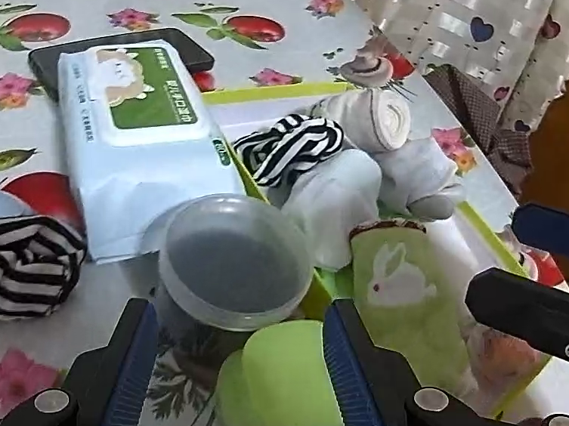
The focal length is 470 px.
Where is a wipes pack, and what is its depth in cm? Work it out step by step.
Pixel: (144, 141)
Opposite edges: (68, 163), (216, 126)
Span in the image = √((216 − 68)² + (163 − 126)²) = 153 px
True span ≈ 8.5 cm
Distance = focal length × true span / span in the image = 470 × 8.5 / 153 = 26.1 cm
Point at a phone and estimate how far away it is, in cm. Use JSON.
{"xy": [43, 60], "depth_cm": 36.2}
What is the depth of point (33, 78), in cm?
36.3
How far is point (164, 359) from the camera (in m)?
0.224
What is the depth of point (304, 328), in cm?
18.5
